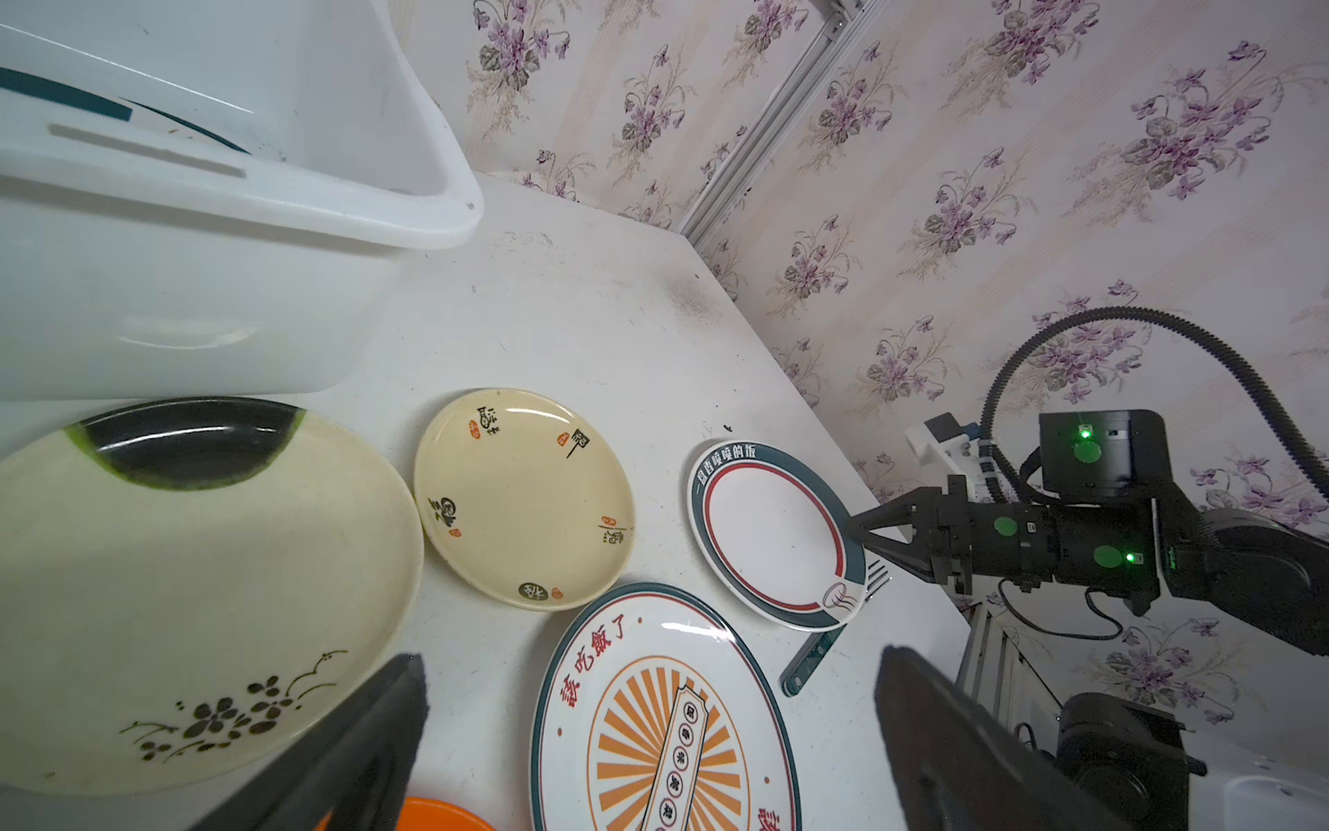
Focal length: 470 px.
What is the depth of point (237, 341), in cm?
21.0
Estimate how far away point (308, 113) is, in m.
0.34
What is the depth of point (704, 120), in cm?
72.7
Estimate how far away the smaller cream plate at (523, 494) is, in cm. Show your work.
Physical size ≈ 14.8 cm
Edges: (423, 436), (625, 563)
Size in the image = √((625 − 423)² + (563 − 436)²) = 239 px
Depth = focal length × physical size / size in the image = 470 × 14.8 / 239 = 29.1 cm
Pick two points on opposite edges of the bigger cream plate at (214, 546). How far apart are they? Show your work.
Physical size ≈ 14.6 cm
Edges: (211, 399), (211, 775)
Size in the image = 775 − 399 = 376 px
